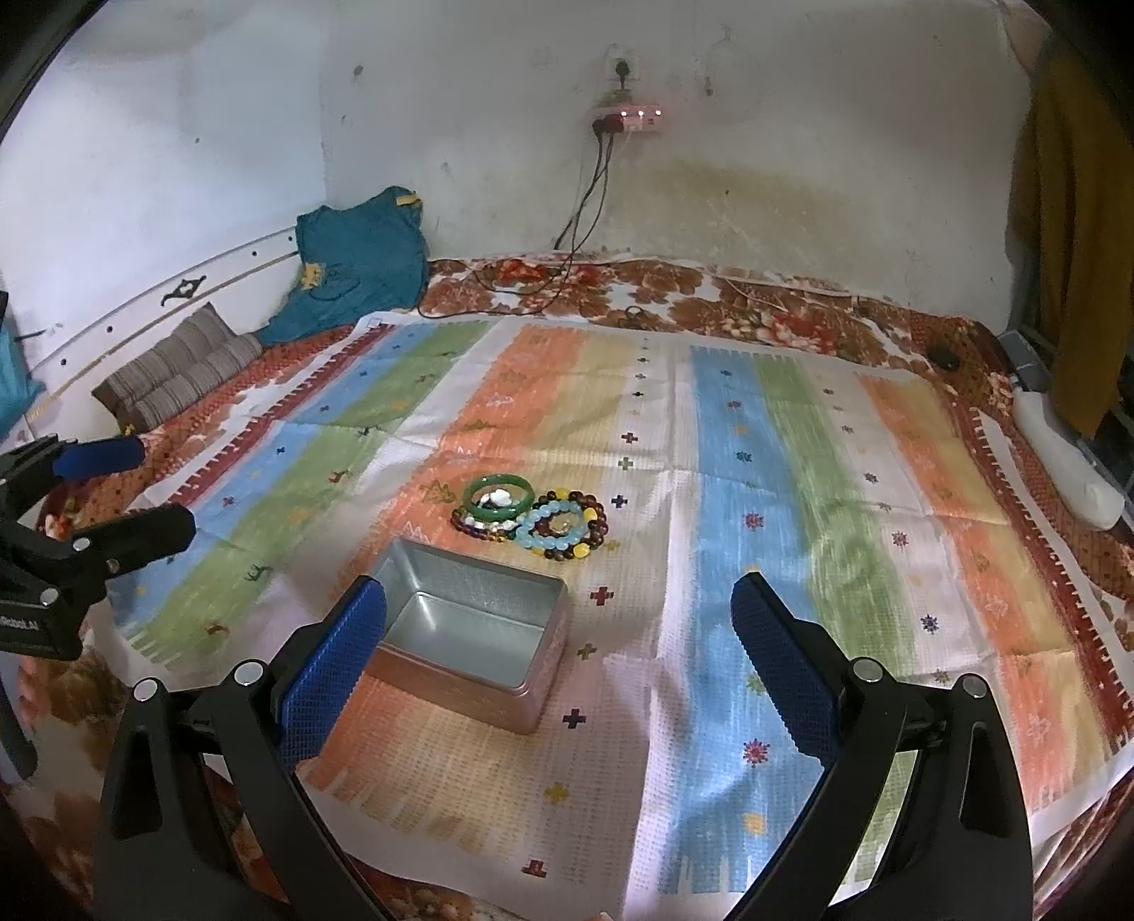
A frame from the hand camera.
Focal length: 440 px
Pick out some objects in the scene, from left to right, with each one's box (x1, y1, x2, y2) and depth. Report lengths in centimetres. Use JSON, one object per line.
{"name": "silver metal tin", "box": [366, 538, 569, 734], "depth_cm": 31.1}
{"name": "brown bead bracelet", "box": [528, 489, 609, 561], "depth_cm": 40.4}

